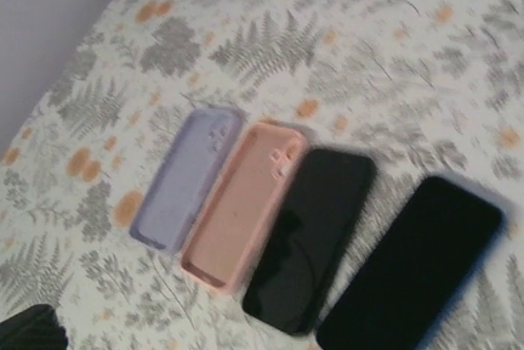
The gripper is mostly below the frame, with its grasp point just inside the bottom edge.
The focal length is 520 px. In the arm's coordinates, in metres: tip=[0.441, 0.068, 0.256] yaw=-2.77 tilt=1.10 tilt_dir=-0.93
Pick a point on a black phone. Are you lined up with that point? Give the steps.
Black phone: pixel (313, 226)
Spot straight below the gripper: below the image
Offset right in the image ~ -0.140 m
Offset up in the image ~ 0.155 m
Image right, in the arm's axes = (cos(yaw), sin(yaw)) = (cos(-2.77), sin(-2.77)) = (-0.932, -0.363)
Image up, in the arm's axes = (-sin(yaw), cos(yaw)) = (0.363, -0.932)
Move = offset right * image right + offset up * image up = -0.140 * (-0.932, -0.363) + 0.155 * (0.363, -0.932) = (0.187, -0.094) m
Goal = tip + move = (0.441, 0.068) + (0.187, -0.094) = (0.628, -0.026) m
Distance to move = sqrt(0.187**2 + (-0.094)**2) = 0.209 m
Lined up (within 0.02 m)? 0.209 >= 0.02, so no
